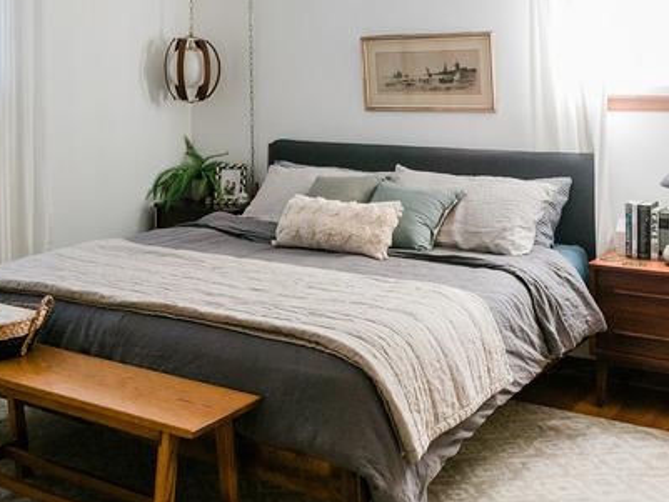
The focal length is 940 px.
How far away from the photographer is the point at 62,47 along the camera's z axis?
511 cm

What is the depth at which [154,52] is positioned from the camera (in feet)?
18.7

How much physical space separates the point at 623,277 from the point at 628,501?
1.13m

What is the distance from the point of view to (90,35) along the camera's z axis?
5.27 m

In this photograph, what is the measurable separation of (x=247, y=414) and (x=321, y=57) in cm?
305

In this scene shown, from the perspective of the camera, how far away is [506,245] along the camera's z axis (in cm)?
420

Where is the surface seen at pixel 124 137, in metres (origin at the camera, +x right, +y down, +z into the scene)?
(-1.25, -0.67, 5.56)

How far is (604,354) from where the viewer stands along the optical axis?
13.9ft

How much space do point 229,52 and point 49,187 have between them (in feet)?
4.89

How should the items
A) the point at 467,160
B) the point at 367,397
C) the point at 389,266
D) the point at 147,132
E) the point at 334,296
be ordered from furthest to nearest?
1. the point at 147,132
2. the point at 467,160
3. the point at 389,266
4. the point at 334,296
5. the point at 367,397

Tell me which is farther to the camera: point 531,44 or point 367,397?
point 531,44

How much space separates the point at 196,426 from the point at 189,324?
616 millimetres

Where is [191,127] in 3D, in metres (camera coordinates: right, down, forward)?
(-0.92, -0.80, 6.03)

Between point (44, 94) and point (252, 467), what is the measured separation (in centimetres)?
281

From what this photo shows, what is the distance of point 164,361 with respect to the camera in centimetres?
313

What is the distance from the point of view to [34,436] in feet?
12.9

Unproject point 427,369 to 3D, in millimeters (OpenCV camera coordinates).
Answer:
(294, 373, 2978)

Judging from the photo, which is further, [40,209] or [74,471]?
[40,209]

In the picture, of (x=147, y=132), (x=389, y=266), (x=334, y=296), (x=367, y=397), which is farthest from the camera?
(x=147, y=132)

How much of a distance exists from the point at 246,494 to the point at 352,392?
89 cm

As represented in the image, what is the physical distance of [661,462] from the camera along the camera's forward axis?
3.66m

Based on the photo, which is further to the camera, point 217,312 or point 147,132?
point 147,132

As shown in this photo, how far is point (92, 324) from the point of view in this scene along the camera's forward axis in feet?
11.0
